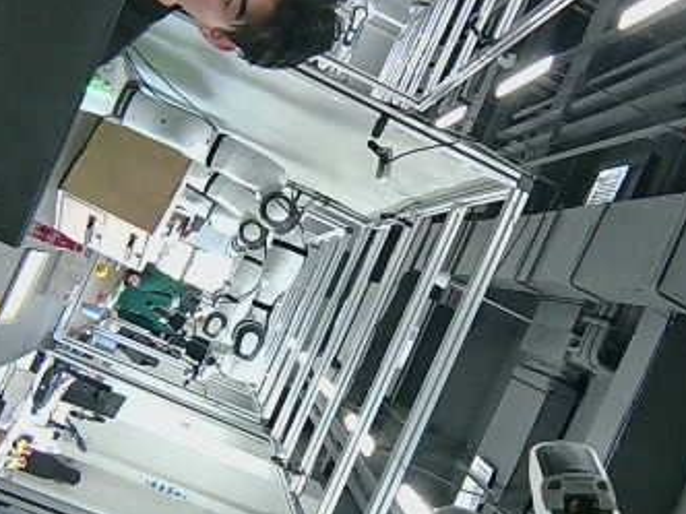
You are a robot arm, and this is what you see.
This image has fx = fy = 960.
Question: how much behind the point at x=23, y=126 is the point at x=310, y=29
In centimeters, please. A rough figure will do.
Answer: 68 centimeters

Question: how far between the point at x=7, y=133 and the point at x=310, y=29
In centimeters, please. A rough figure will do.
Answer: 74 centimeters

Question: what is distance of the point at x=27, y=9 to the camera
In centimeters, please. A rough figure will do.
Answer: 69 centimeters

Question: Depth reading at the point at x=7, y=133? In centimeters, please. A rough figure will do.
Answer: 70 centimeters

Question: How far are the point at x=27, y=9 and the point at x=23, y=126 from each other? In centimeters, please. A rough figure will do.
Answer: 8 centimeters

